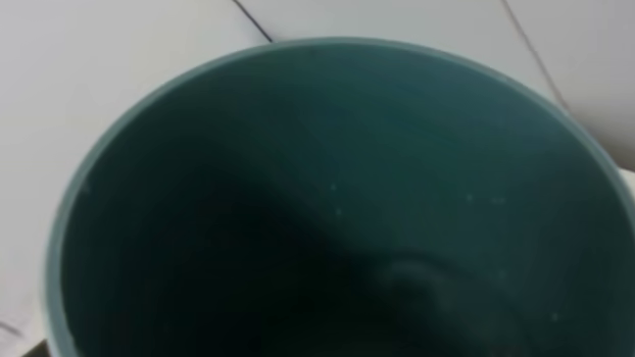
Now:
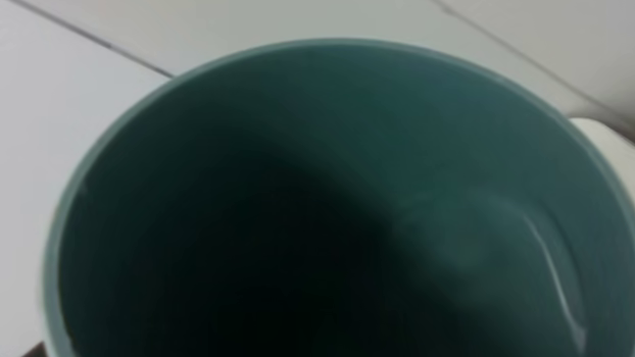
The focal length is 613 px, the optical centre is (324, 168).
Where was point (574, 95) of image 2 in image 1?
[549, 87]
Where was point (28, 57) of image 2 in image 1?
out of view
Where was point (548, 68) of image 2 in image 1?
[541, 56]
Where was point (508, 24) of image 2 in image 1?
[529, 4]
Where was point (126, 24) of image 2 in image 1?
out of view
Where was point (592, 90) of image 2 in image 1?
[566, 88]
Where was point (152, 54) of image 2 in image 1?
out of view
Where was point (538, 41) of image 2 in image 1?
[546, 28]
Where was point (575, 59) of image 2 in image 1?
[567, 56]
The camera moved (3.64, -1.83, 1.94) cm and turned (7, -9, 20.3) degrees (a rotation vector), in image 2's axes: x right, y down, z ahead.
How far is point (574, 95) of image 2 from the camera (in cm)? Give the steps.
In image 1: (549, 87)
Lens distortion: small
With the camera's turn undone = (549, 87) rotated by (-7, 9, -20.3) degrees = (627, 64)
Disparity in x = 627 - 574 = 53 px
Pixels from centre = 627 - 324 = 303 px
Depth = (focal length * move right - pixels from centre * move ahead) / disparity = (613 * 3.64 - 303 * 1.94) / 53 = (2231.32 - 587.82) / 53 = 1643.5 / 53 = 31.0 cm
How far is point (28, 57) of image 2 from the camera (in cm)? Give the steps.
In image 1: out of view, so can't triangulate
Depth ≈ 47.5 cm
